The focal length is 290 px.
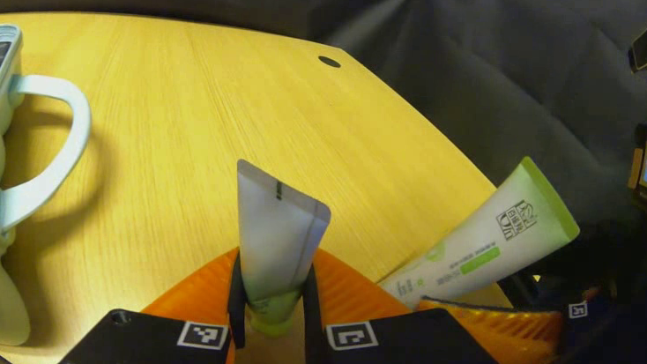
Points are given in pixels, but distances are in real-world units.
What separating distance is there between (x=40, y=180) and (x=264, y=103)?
0.999 ft

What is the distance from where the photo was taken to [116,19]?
0.336 m

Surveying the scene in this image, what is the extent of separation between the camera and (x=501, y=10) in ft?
1.768

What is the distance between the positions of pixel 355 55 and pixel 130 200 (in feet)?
2.464

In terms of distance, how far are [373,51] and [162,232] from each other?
0.800m

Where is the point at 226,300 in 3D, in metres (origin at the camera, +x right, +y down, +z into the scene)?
(-0.034, 0.053, 0.095)

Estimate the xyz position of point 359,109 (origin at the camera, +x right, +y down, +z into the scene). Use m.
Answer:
(0.066, -0.144, 0.486)

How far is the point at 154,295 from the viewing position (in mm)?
144

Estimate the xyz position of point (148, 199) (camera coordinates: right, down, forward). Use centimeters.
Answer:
(-13.2, 2.1, 18.8)

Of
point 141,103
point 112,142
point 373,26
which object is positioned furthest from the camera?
point 373,26

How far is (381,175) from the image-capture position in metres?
0.368

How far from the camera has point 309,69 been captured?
1.697ft

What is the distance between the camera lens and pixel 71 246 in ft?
0.418

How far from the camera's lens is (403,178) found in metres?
0.389

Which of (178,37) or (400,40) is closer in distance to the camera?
(178,37)

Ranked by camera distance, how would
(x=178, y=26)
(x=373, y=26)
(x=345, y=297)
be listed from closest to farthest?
(x=345, y=297) → (x=178, y=26) → (x=373, y=26)

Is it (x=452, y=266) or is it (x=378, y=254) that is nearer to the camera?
(x=452, y=266)

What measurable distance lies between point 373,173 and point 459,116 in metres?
0.546

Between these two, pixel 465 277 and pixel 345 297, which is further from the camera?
pixel 465 277

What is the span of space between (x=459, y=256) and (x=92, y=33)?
57.7 centimetres

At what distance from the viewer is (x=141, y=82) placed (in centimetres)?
27.3

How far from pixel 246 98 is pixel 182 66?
0.116 m

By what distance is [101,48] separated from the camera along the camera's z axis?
0.277 meters
